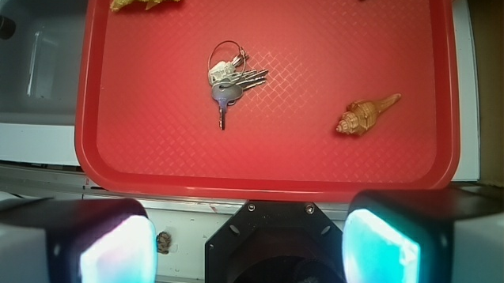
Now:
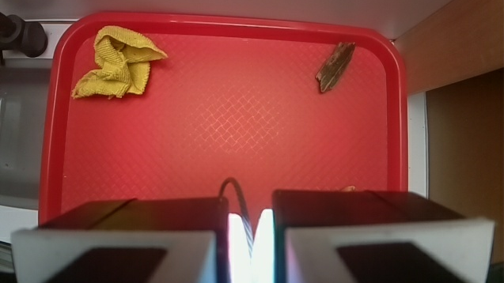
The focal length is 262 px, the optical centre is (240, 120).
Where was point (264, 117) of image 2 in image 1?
[303, 24]
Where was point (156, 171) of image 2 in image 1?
[193, 79]
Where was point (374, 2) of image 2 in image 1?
out of view
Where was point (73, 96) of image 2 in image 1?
[112, 8]
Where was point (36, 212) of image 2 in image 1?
[73, 126]
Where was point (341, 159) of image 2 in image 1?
[385, 66]
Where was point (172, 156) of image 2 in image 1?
[210, 64]
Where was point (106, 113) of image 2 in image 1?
[143, 25]
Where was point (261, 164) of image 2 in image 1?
[301, 71]
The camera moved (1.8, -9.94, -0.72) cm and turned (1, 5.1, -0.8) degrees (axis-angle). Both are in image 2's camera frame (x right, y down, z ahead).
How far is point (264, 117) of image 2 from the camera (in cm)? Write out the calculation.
Same point in image 1: (303, 24)
Lens distortion: small
Corrected for the turn = (303, 24) rotated by (-1, -5.1, 0.8) degrees = (280, 31)
Shift in y = 31 - 117 = -86 px
Pixels from centre = 31 - 120 = -89 px
Depth = (focal length · move down - pixels from centre · move ahead) / shift = (262 · (-9.94) - (-89) · (-0.72)) / (-86) = (-2604.28 - 64.08) / (-86) = -2668.36 / (-86) = 31.0 cm
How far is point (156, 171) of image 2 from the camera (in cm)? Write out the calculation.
Same point in image 1: (193, 79)
Lens distortion: small
Corrected for the turn = (193, 79) rotated by (-1, -5.1, 0.8) degrees = (169, 82)
Shift in y = 82 - 171 = -89 px
Pixels from centre = 82 - 120 = -38 px
Depth = (focal length · move down - pixels from centre · move ahead) / shift = (262 · (-9.94) - (-38) · (-0.72)) / (-89) = (-2604.28 - 27.36) / (-89) = -2631.64 / (-89) = 29.6 cm
